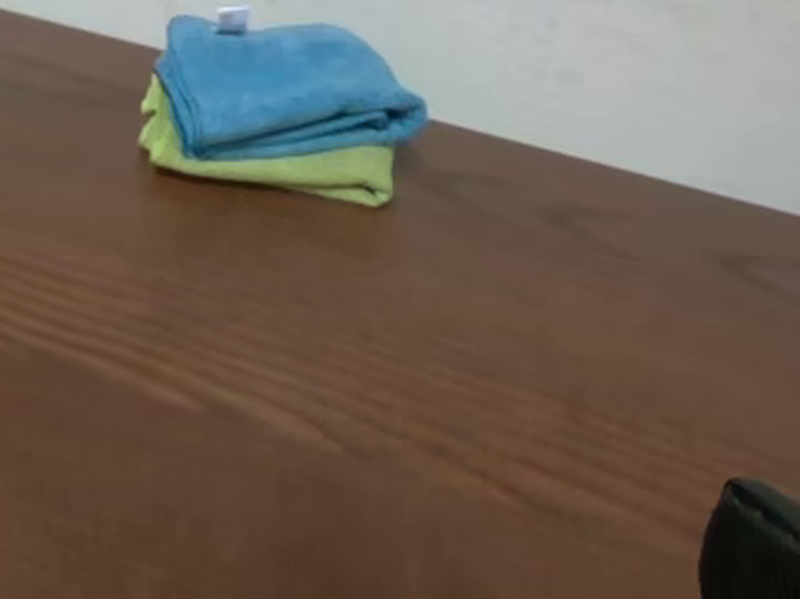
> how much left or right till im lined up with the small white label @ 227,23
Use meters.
0.064 meters left
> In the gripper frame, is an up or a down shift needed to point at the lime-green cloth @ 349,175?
down
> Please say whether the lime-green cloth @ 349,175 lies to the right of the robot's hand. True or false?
true
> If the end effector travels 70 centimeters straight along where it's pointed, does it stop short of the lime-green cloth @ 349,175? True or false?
false
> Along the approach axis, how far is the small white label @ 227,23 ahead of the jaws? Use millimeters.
442 millimeters
